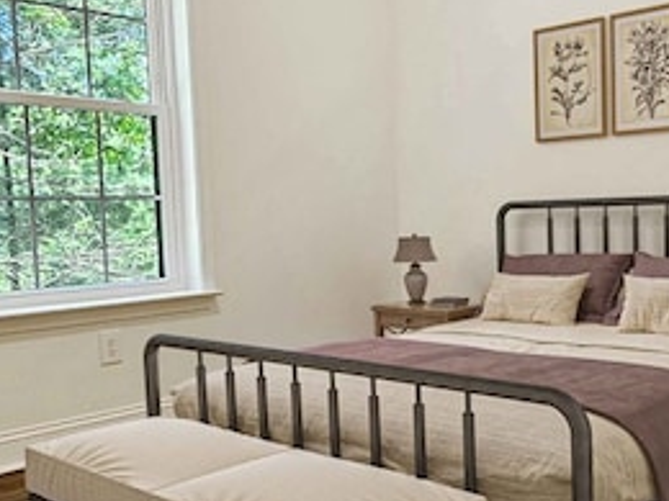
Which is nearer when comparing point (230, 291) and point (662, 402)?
point (662, 402)

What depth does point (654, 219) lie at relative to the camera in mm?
4062

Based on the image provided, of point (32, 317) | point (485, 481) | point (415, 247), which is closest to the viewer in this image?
point (485, 481)

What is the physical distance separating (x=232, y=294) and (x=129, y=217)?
24.9 inches

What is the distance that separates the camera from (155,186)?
14.7 ft

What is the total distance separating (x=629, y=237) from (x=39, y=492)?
2.88m

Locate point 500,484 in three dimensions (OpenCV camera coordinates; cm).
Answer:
(41, 58, 205)

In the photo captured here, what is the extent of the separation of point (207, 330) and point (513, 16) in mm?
2336

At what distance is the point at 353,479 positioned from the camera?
2.02 meters

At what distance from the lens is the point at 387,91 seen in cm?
533

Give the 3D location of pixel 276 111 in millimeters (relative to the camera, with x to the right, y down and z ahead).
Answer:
(-287, -747, 4793)

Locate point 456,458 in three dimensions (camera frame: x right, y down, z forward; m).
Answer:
(0.32, 0.54, 2.17)

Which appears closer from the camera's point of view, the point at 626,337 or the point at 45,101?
the point at 626,337

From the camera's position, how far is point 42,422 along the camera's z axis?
3.99 m

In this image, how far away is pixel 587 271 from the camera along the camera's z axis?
3.96 metres

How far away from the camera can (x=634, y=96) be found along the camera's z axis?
410cm

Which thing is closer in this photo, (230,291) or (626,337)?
(626,337)

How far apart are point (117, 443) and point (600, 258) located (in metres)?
2.41

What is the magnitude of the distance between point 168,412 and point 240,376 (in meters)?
1.37

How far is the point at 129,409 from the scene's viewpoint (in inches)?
168

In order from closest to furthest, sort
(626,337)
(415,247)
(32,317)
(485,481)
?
(485,481)
(626,337)
(32,317)
(415,247)

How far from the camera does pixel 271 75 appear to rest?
188 inches

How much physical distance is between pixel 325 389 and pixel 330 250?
2362mm
